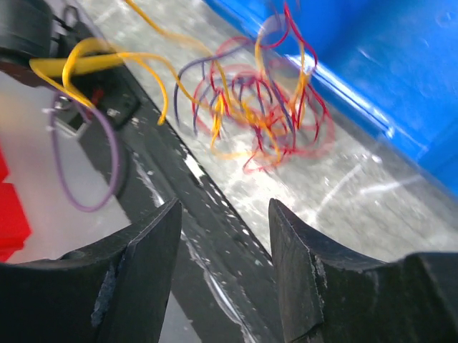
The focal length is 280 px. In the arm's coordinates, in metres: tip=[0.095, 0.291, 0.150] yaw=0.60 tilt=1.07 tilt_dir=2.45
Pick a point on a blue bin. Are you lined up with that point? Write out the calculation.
Blue bin: pixel (387, 71)
Spot straight below the gripper: (294, 205)
Offset right in the picture: about 0.086 m
Offset up in the picture: about 0.117 m
Picture right, in the arm's axes = (cos(yaw), sin(yaw)) = (cos(0.60), sin(0.60)) = (0.825, 0.565)
Picture up, in the arm's axes = (-sin(yaw), cos(yaw)) = (-0.565, 0.825)
Move = offset right * picture right + offset up * picture up = 0.086 * (0.825, 0.565) + 0.117 * (-0.565, 0.825) = (0.005, 0.145) m
Target = tip + move = (0.095, 0.291) + (0.005, 0.145) = (0.100, 0.436) m
Distance to move = sqrt(0.005^2 + 0.145^2) = 0.145 m
Lined up (within 0.02 m)? 0.145 >= 0.02, so no
